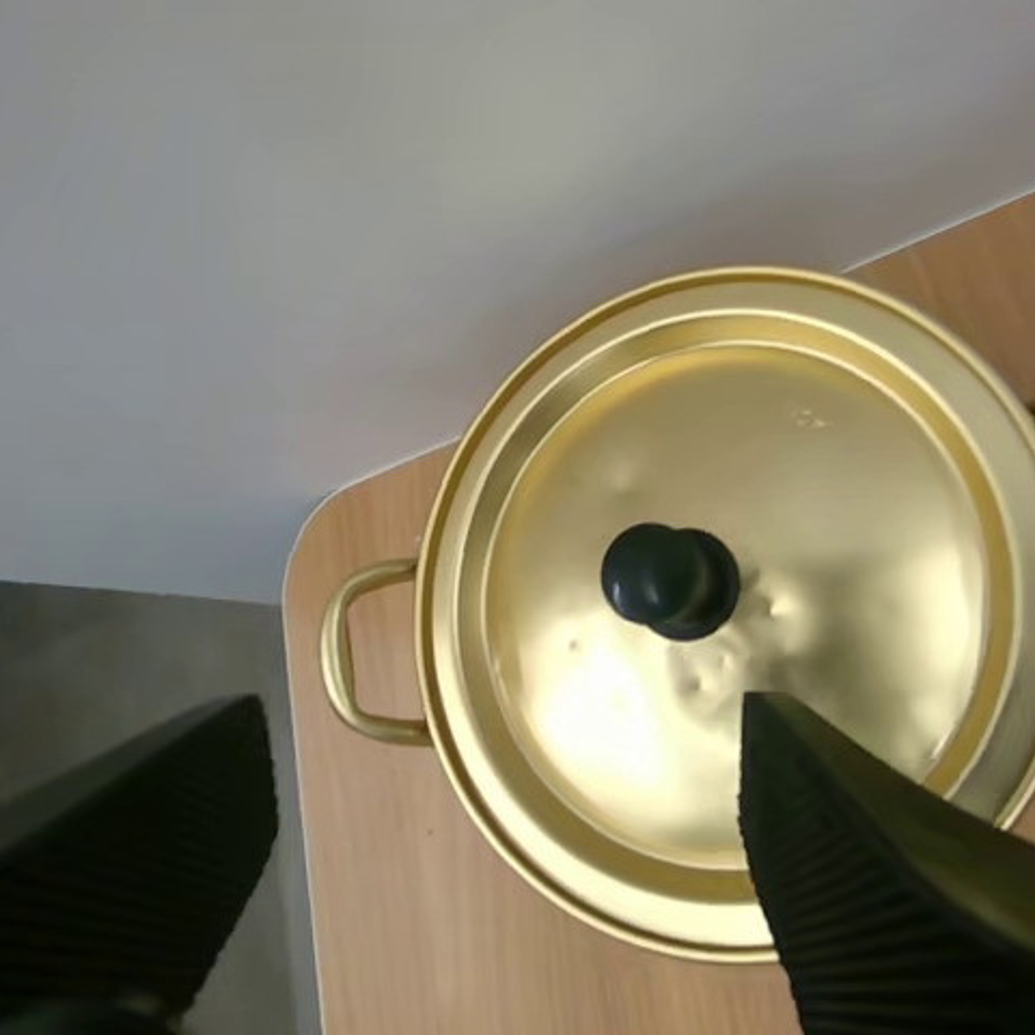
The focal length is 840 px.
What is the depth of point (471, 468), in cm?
25.1
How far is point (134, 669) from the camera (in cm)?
169.6
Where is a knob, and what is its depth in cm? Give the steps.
Location: (669, 576)
Edge pixels: (601, 563), (737, 597)
Size in pixels = √((737 − 601)² + (597 − 563)²) = 140 px
Actual size ≈ 3.3 cm
Distance from the camera = focal length × actual size / size in pixels = 840 × 3.3 / 140 = 19.8 cm
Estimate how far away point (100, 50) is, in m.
0.16
